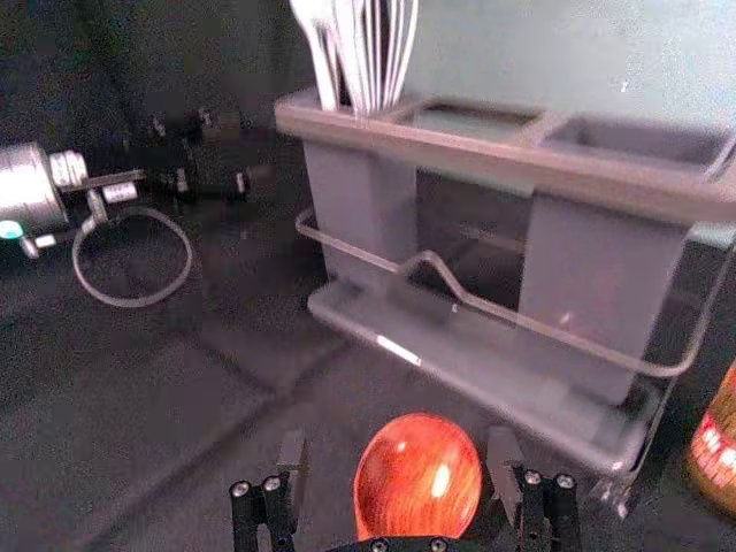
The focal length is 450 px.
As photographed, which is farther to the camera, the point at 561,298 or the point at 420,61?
the point at 420,61

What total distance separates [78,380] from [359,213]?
0.246 meters

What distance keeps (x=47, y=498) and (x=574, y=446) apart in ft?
0.977

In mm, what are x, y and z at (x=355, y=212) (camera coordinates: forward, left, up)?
(278, 7, 40)

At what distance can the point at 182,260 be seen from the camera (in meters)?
0.438

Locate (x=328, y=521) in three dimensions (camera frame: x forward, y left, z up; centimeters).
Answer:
(23.7, 2.1, -12.9)

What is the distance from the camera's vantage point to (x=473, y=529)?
22.5cm

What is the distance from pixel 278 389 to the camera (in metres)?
0.307

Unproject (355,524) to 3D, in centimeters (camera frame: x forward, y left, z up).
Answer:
(23.3, 0.6, -12.8)

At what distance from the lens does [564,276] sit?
8.01 inches

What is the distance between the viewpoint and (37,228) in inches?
12.93

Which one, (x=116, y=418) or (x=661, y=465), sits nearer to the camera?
(x=661, y=465)

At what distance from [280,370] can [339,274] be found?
0.264 ft

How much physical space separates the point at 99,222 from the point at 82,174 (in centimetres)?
3.9

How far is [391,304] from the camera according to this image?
348 mm

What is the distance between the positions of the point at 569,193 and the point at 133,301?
35.9 cm

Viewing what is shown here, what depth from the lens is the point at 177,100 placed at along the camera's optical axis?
0.751 m

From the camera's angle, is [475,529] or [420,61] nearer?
[475,529]

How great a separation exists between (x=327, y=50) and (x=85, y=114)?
567mm

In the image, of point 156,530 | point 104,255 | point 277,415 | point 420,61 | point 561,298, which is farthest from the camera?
point 420,61

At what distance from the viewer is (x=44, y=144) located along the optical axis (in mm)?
641

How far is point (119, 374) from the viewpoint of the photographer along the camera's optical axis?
33.4 cm

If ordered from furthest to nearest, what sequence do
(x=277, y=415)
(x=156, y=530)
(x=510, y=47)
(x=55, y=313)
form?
(x=510, y=47) → (x=55, y=313) → (x=277, y=415) → (x=156, y=530)
